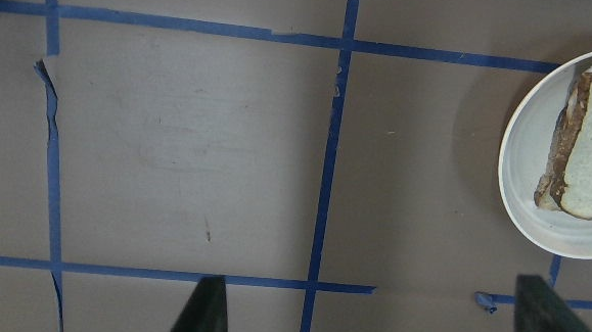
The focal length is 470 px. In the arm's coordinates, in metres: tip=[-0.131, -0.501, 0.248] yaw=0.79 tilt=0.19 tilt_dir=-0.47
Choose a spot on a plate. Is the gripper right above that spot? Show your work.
Plate: pixel (559, 233)
Going straight down, the gripper lands at: (326, 99)
Error right in the image ≈ 0.222 m
Error up in the image ≈ -0.136 m
Image right, in the arm's axes = (cos(yaw), sin(yaw)) = (cos(0.79), sin(0.79)) = (0.704, 0.710)
Image up, in the arm's axes = (-sin(yaw), cos(yaw)) = (-0.710, 0.704)
Move = error right · image right + error up · image up = 0.222 · (0.704, 0.710) + (-0.136) · (-0.710, 0.704) = (0.253, 0.062) m
New position = tip + move = (-0.131, -0.501) + (0.253, 0.062) = (0.122, -0.439) m
Distance to move = √(0.253² + 0.062²) = 0.260 m
Lined up (within 0.02 m)? 0.260 ≥ 0.02, so no
